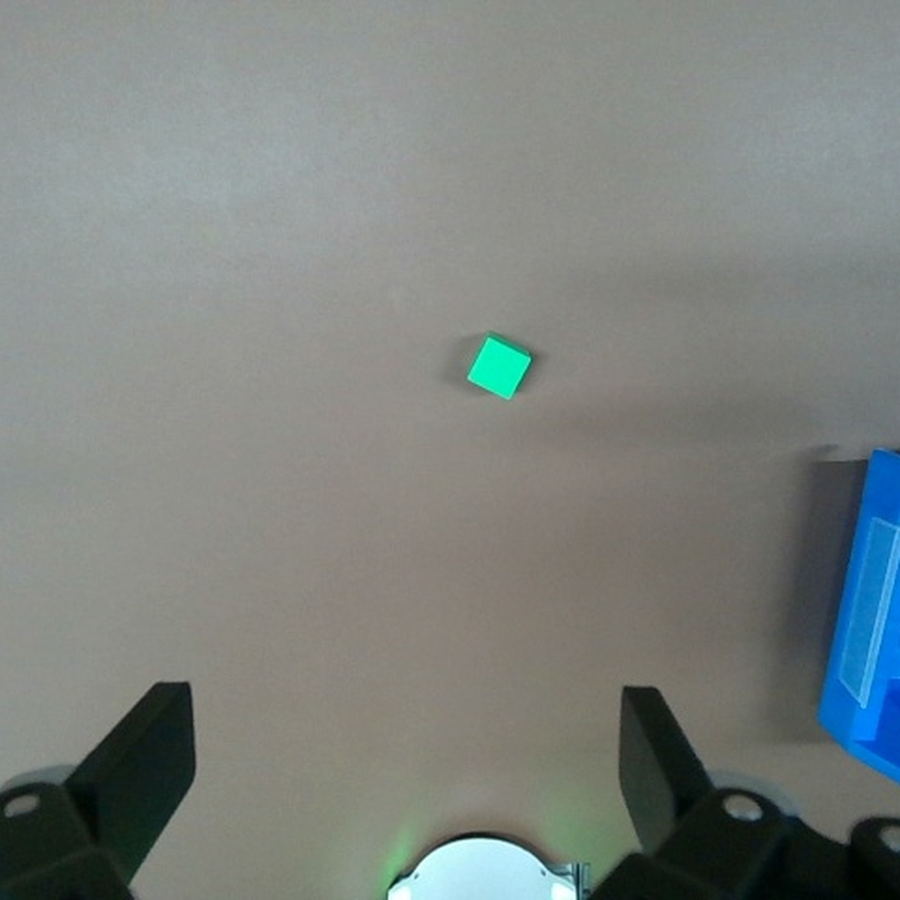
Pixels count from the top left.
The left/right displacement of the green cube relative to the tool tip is 0.043 m right.
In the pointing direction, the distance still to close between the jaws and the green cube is 0.375 m.
